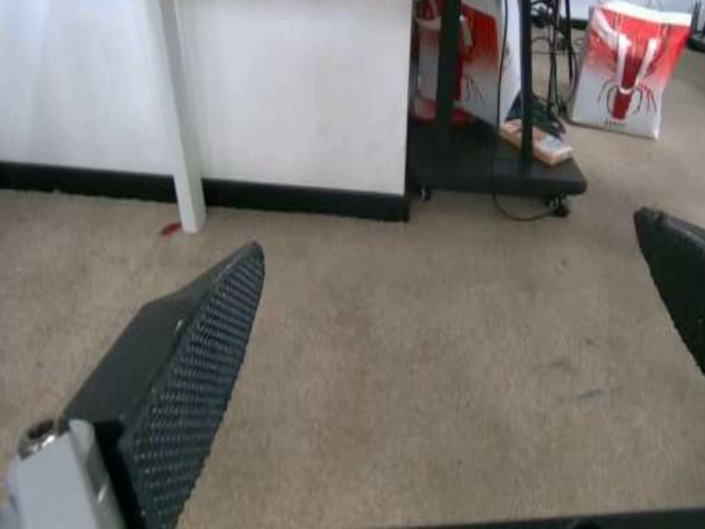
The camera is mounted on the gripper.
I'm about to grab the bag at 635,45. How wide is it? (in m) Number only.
0.3

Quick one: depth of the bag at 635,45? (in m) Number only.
1.4

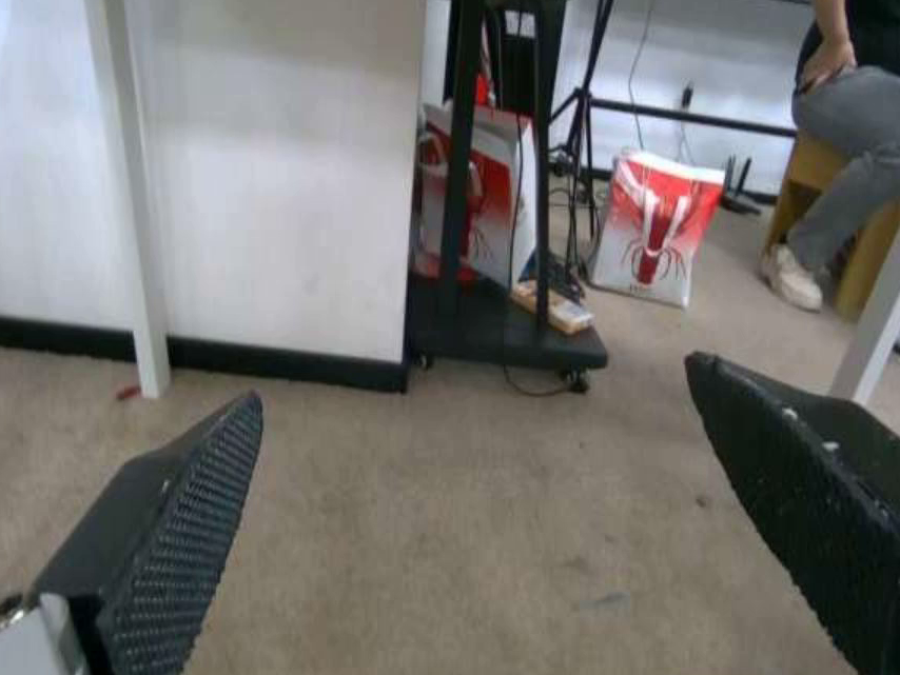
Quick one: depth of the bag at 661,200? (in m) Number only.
1.4

